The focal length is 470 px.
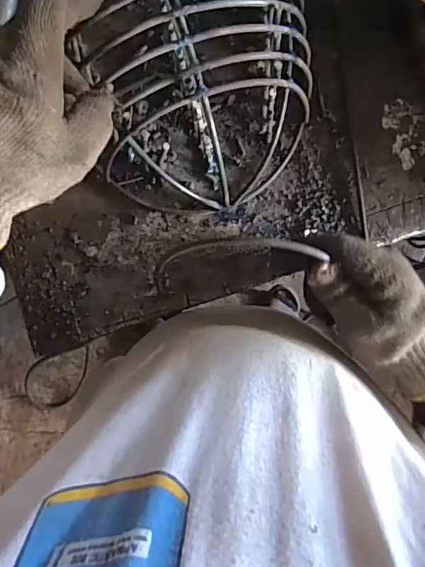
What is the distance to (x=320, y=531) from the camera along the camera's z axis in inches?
8.72

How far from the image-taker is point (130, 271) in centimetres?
42.9

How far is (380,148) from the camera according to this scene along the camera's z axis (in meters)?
0.439

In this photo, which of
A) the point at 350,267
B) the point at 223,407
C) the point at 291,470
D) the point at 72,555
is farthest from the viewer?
the point at 350,267

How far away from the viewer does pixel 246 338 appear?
344 mm

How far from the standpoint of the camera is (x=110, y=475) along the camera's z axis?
24.3 centimetres

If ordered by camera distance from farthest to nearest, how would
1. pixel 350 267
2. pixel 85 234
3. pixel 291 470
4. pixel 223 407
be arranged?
pixel 85 234 → pixel 350 267 → pixel 223 407 → pixel 291 470

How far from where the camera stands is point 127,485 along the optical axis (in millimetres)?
235

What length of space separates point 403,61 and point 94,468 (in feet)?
1.442

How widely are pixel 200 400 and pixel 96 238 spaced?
205 mm

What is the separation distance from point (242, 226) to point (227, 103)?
0.386 ft

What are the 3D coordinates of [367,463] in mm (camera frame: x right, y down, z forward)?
(83, 95, 264)

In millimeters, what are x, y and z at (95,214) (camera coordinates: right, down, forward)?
(-107, -65, 427)

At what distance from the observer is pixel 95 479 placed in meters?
0.241

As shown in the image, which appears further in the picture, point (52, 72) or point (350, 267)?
point (350, 267)

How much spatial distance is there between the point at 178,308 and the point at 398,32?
0.343m

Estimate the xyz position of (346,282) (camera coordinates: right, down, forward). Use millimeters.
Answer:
(96, -3, 338)

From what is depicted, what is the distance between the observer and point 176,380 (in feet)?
1.006

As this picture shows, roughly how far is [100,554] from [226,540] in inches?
2.03

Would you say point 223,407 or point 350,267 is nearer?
point 223,407

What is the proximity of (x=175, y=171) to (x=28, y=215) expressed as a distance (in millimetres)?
137

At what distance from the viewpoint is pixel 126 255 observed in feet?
1.410
